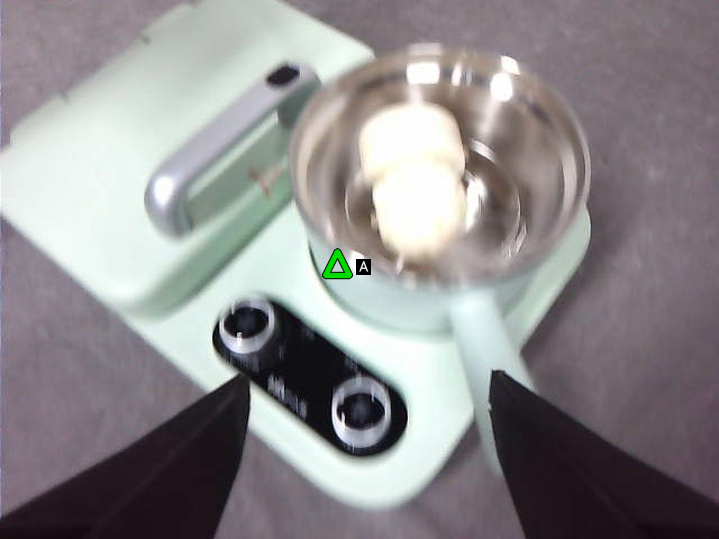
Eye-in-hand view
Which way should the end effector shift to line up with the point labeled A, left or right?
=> left
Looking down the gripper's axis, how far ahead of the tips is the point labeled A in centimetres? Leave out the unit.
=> 13.6
